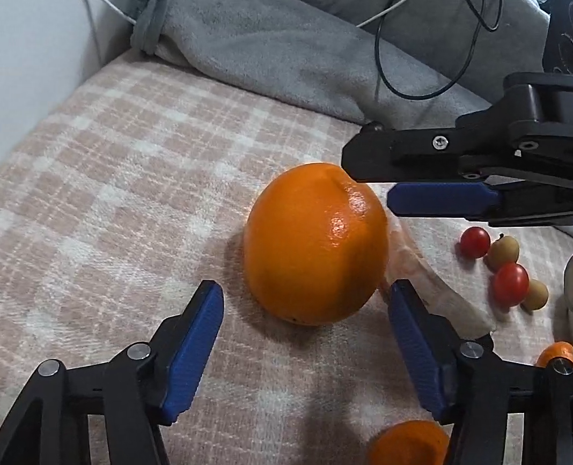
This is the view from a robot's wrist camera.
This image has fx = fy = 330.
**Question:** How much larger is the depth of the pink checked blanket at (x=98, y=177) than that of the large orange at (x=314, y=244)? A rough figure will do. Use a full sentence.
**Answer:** Measured from the camera, the pink checked blanket at (x=98, y=177) sits behind the large orange at (x=314, y=244) by 4 centimetres.

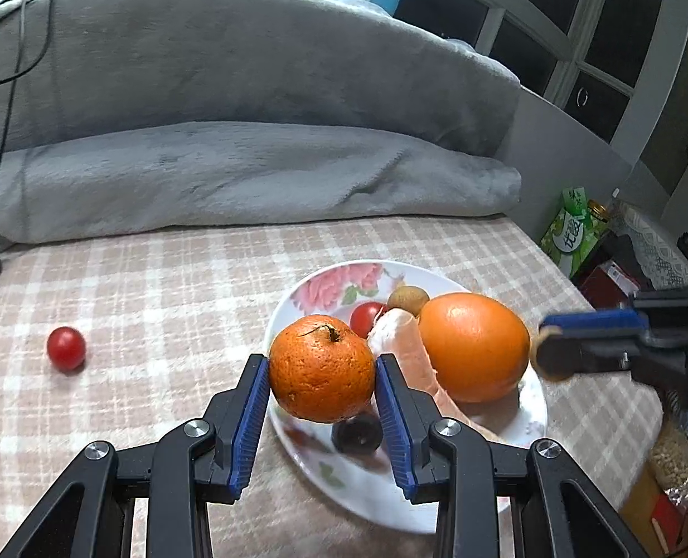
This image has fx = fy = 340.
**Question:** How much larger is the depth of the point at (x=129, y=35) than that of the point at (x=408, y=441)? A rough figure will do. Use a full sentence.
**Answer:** Measured from the camera, the point at (x=129, y=35) sits behind the point at (x=408, y=441) by 9 centimetres.

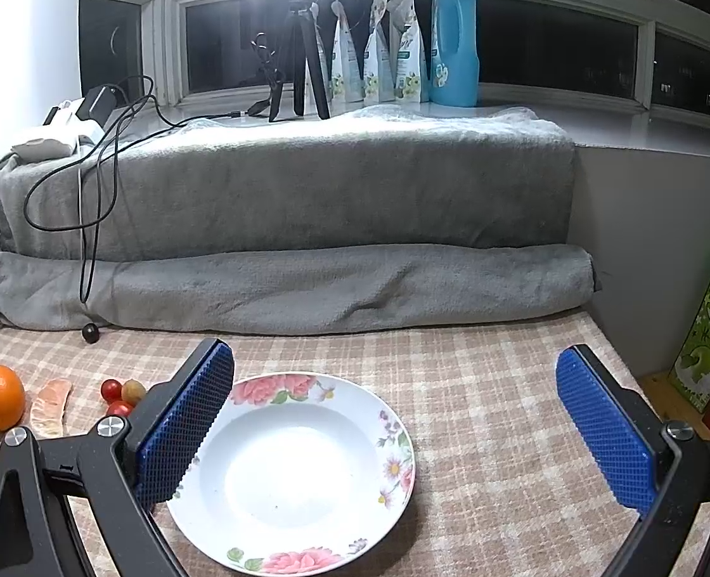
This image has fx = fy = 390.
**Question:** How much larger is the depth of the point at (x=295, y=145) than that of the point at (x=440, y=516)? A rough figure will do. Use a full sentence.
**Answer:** Measured from the camera, the point at (x=295, y=145) sits behind the point at (x=440, y=516) by 14 centimetres.

